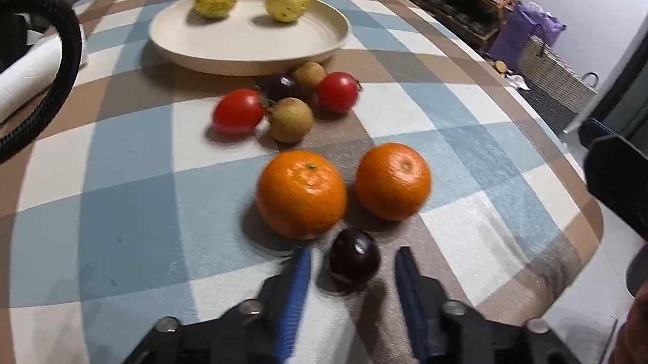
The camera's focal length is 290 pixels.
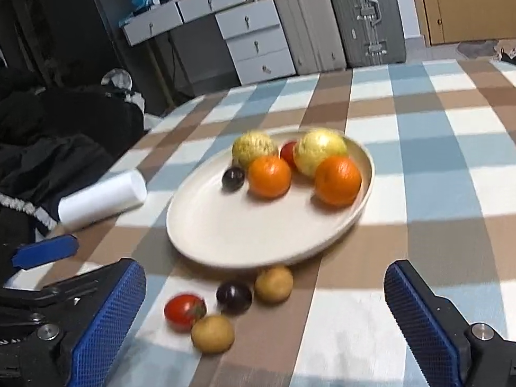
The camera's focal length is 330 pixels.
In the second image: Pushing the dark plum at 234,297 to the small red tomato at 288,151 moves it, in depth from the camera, farther
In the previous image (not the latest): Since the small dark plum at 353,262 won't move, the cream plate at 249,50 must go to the right in the image to meet it.
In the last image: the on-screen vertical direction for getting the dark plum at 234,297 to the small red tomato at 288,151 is up
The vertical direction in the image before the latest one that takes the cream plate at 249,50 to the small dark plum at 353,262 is down.
